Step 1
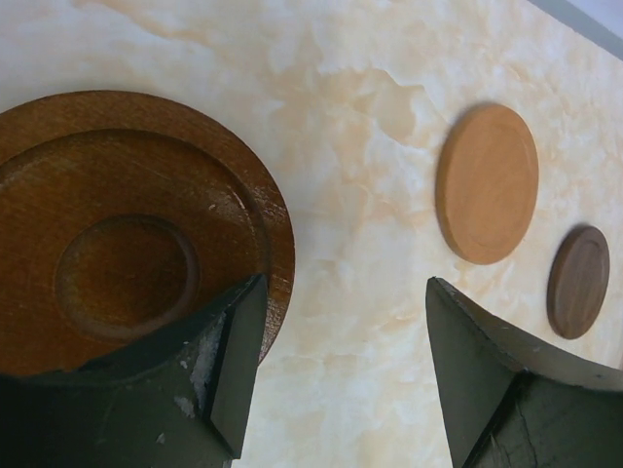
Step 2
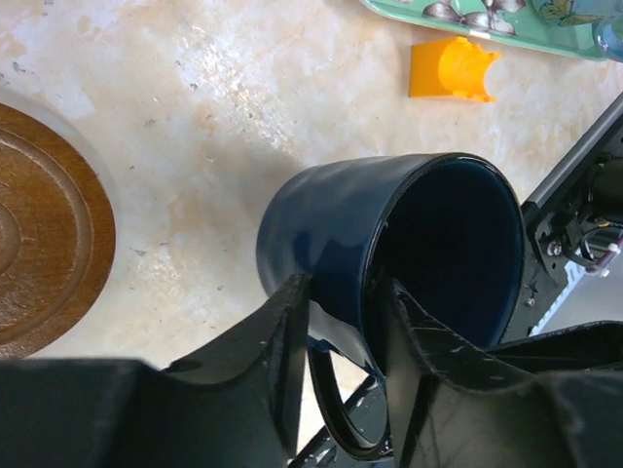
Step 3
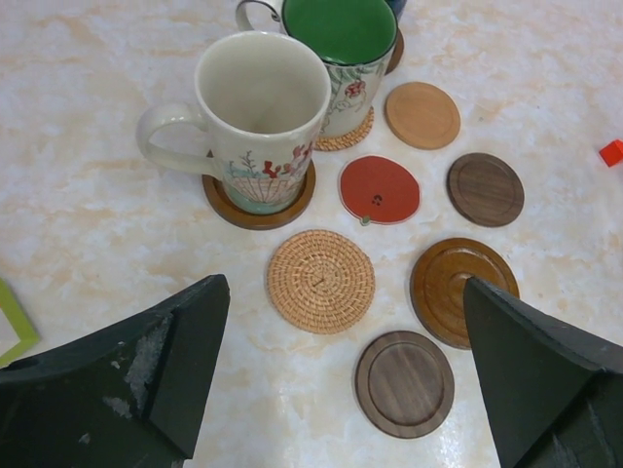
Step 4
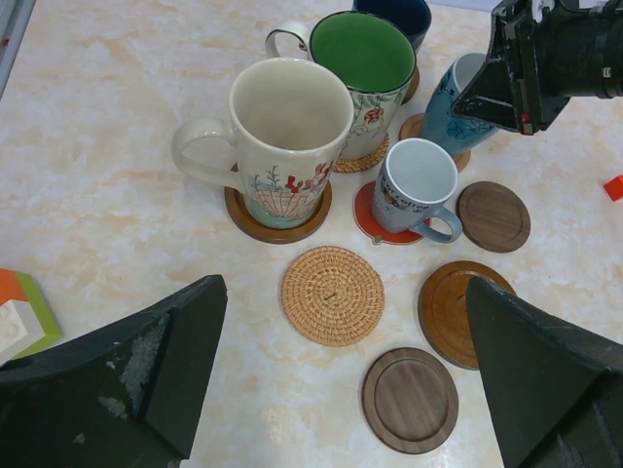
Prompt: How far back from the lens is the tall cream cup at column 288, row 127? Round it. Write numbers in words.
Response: Thirty-eight centimetres

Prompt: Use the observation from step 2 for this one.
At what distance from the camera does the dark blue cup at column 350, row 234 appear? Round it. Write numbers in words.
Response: Thirteen centimetres

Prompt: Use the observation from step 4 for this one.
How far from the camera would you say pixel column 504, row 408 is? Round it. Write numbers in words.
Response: Eleven centimetres

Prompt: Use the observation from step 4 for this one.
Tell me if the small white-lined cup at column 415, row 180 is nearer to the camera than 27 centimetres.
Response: No

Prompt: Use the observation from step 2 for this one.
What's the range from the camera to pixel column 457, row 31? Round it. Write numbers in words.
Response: Twenty-six centimetres

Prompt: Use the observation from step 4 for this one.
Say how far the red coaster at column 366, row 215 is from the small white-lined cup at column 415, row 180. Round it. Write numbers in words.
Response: Seven centimetres

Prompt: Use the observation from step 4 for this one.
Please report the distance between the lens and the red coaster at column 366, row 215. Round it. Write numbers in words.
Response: Forty-five centimetres

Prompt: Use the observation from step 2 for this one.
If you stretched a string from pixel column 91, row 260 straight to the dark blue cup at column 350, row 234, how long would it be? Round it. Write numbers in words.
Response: Thirteen centimetres

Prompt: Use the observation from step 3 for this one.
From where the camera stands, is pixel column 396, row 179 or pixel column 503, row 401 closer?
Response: Pixel column 503, row 401

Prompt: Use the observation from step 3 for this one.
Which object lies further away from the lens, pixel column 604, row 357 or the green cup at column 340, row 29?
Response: The green cup at column 340, row 29

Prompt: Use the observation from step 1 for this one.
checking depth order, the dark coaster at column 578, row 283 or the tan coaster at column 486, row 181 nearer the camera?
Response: The tan coaster

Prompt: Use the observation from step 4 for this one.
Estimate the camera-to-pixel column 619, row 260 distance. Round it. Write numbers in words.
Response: Forty-seven centimetres

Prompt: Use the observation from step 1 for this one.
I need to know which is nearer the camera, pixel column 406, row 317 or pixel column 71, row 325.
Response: Pixel column 71, row 325

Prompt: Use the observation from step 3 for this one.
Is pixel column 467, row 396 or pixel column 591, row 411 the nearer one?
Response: Pixel column 591, row 411

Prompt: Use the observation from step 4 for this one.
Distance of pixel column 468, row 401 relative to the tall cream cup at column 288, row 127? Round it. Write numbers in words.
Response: Thirty centimetres

